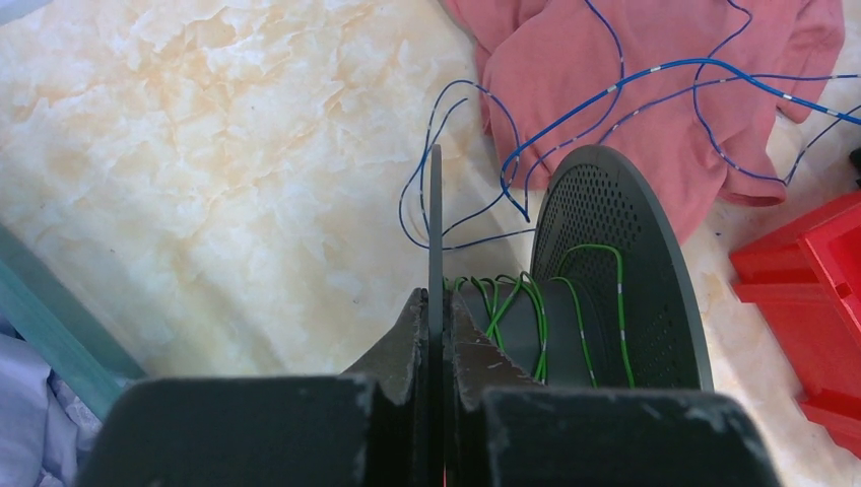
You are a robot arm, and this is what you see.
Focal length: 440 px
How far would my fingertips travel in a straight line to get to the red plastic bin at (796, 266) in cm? 23.2 cm
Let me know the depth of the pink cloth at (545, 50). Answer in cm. 26.5 cm
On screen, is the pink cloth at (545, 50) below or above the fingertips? above
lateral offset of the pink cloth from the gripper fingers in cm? 6.5 cm right
